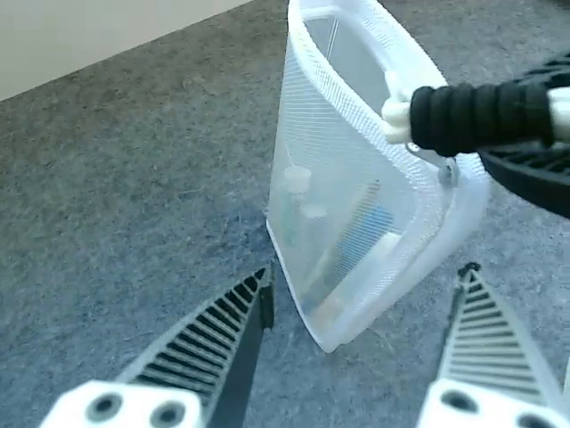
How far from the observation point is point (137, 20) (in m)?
0.465

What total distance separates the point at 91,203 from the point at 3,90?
0.657 feet

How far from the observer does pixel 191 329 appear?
0.101m

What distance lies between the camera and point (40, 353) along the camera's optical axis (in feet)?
1.029

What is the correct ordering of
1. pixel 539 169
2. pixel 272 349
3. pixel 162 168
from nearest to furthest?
pixel 539 169 < pixel 272 349 < pixel 162 168

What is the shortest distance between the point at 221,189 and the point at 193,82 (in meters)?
0.149

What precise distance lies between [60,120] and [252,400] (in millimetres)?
354

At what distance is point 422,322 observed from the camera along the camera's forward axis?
0.302 m

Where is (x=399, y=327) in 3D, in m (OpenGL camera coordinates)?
(0.086, -0.085, -0.301)

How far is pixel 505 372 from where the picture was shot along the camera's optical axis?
0.236ft

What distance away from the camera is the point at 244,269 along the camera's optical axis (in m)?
0.333

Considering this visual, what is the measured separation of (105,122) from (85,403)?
409 mm

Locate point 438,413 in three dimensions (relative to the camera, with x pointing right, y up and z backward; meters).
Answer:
(0.025, -0.032, -0.066)

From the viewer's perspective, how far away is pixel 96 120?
432 millimetres

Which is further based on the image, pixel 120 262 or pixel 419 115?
pixel 120 262

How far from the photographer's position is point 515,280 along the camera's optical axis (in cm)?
31.2

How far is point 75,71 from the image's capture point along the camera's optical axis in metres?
0.473

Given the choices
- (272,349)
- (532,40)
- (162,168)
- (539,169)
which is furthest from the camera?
(532,40)

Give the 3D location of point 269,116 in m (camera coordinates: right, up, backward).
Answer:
(-0.016, 0.100, -0.415)

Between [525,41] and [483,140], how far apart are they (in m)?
0.430

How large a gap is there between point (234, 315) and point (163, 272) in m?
0.247

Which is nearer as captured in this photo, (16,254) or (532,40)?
(16,254)

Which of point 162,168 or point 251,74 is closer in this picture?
point 162,168
